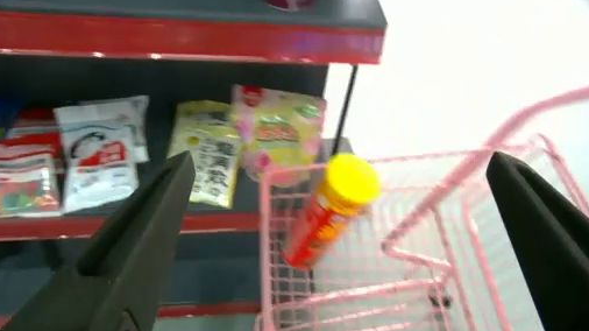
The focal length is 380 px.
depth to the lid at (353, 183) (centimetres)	44
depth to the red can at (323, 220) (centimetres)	48
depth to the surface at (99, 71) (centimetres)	82
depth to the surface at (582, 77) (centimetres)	214
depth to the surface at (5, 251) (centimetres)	105
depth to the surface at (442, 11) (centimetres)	237
